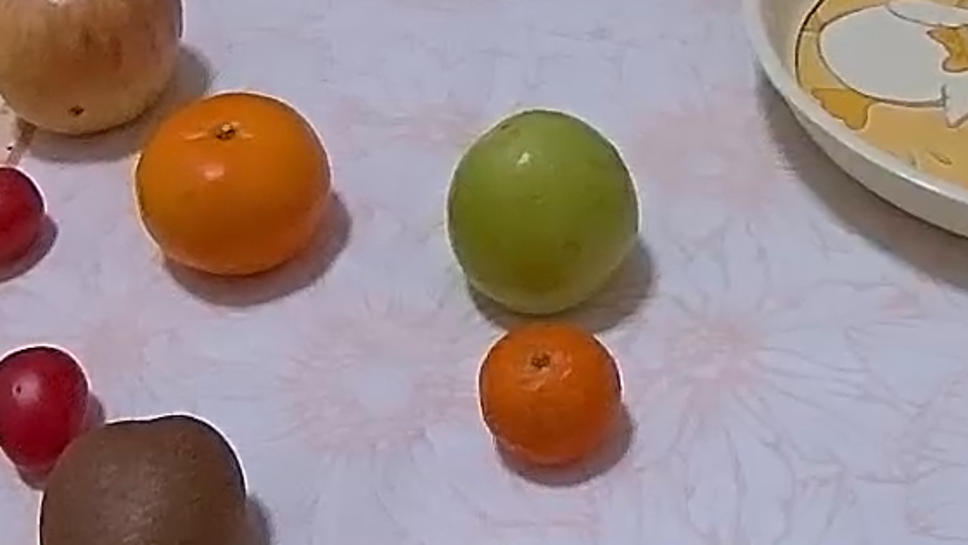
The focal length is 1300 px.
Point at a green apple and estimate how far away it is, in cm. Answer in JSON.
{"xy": [538, 198], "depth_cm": 33.7}
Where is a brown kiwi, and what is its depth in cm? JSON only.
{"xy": [144, 502], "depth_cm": 28.0}
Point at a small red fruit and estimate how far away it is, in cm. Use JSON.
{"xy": [38, 402], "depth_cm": 31.9}
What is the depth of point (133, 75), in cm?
39.6
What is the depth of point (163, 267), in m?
0.38
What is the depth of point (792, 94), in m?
0.38
